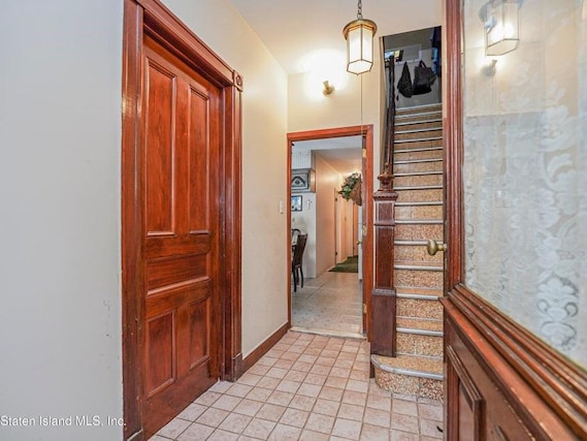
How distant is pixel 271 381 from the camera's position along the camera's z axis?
221 centimetres

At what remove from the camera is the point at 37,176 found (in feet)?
3.25

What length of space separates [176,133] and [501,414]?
72.6 inches

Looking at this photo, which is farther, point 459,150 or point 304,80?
point 304,80

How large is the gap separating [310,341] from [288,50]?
107 inches

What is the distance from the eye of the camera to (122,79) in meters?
1.31

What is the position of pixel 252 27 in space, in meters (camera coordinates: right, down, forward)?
(-0.33, -1.54, 2.48)

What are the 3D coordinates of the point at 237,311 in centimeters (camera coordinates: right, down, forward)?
(-41, 66, 226)

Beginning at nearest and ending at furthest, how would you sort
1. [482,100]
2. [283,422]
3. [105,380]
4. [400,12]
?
[482,100], [105,380], [283,422], [400,12]

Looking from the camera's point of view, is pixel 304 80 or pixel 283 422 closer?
pixel 283 422

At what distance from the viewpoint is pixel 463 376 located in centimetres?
85

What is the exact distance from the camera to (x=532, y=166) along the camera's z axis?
1.83 ft

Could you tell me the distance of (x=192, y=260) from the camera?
1.97 metres

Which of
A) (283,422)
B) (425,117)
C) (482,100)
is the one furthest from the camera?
(425,117)

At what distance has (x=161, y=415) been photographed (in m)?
1.68

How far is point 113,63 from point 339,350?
2591 millimetres

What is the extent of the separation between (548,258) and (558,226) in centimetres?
6

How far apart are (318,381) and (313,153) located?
4.47 meters

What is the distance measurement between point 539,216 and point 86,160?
1.37 metres

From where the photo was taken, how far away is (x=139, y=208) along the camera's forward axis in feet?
4.56

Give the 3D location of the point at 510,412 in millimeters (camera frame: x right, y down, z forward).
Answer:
(373, 331, 541)

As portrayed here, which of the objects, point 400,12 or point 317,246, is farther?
point 317,246

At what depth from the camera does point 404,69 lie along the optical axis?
544 cm
